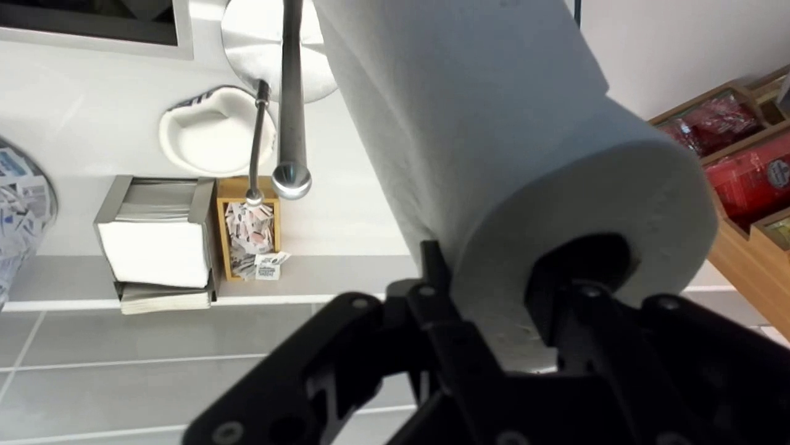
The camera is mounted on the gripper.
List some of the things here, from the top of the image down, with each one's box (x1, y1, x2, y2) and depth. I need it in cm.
1. metal paper towel holder: [222, 0, 336, 206]; 58.1 cm
2. wooden compartment organizer: [650, 67, 790, 337]; 65.3 cm
3. red packet: [659, 91, 763, 157]; 74.1 cm
4. red packet: [705, 132, 790, 231]; 68.0 cm
5. metal napkin dispenser: [94, 176, 222, 303]; 63.4 cm
6. small wooden box: [216, 177, 281, 281]; 68.1 cm

